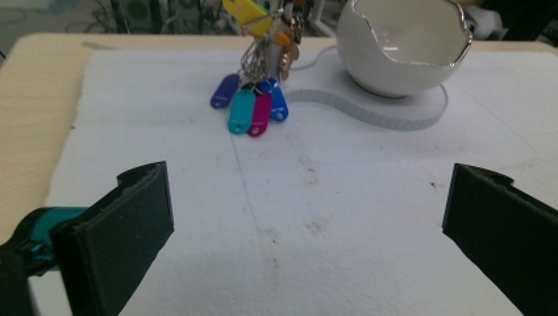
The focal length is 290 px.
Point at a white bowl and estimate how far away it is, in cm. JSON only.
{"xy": [405, 37], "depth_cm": 34.8}
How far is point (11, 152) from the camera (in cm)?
24.2
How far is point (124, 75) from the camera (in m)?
0.30
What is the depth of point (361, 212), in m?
0.23
